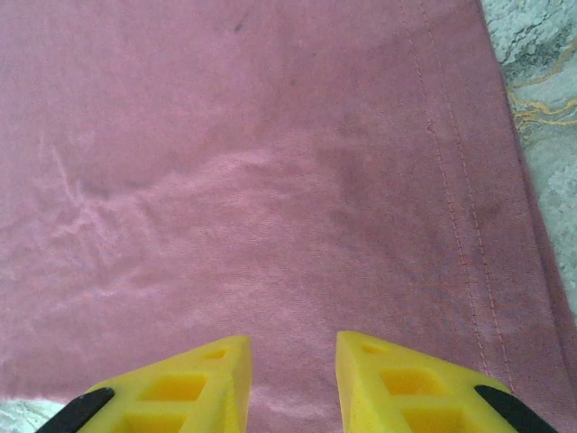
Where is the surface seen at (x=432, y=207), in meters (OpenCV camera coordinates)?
(0.049, -0.003, 0.120)

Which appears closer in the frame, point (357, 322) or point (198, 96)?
point (357, 322)

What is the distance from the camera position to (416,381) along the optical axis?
7.2 centimetres

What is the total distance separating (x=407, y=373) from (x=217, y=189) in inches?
4.59

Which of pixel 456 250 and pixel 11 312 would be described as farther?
pixel 11 312

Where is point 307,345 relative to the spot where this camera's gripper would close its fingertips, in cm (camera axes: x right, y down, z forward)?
(0.6, 1.6, 4.9)

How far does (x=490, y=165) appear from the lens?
111 mm

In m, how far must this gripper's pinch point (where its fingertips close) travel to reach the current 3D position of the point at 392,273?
0.051

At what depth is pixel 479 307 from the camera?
0.372 feet

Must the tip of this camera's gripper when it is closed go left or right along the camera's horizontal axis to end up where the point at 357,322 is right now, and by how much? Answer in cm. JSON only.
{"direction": "right", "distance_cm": 2.4}

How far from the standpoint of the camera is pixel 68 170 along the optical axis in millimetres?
218

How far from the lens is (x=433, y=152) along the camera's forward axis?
0.119 meters

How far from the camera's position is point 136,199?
0.189 meters

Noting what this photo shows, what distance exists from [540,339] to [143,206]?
17.9cm

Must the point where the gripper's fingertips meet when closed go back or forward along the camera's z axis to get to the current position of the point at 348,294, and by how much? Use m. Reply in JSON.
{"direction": "forward", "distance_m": 0.041}

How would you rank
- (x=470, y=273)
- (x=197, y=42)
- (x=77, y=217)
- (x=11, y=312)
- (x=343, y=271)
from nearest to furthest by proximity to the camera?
(x=470, y=273) → (x=343, y=271) → (x=197, y=42) → (x=77, y=217) → (x=11, y=312)

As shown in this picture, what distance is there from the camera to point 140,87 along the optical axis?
0.186 metres

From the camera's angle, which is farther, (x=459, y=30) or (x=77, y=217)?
(x=77, y=217)

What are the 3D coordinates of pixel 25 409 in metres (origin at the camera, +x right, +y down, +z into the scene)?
(-0.186, 0.136, 0.246)

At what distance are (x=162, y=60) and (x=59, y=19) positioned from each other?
4.00 inches

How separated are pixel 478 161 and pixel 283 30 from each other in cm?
9.3

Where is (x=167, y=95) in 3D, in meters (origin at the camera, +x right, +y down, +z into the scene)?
(-0.062, -0.061, 0.177)

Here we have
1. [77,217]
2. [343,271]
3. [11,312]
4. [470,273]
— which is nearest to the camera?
[470,273]

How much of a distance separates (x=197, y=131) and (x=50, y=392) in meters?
0.206

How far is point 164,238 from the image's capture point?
0.180 metres

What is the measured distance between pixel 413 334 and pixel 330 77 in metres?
0.100

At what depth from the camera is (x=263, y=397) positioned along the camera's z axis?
6.00 inches
